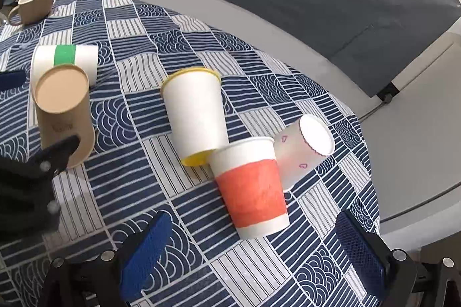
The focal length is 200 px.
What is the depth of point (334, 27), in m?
0.524
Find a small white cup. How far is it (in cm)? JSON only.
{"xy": [305, 143], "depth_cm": 19.9}
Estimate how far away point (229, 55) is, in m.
0.364
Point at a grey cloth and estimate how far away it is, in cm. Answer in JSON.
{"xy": [368, 1], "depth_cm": 41.4}
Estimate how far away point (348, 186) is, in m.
0.346
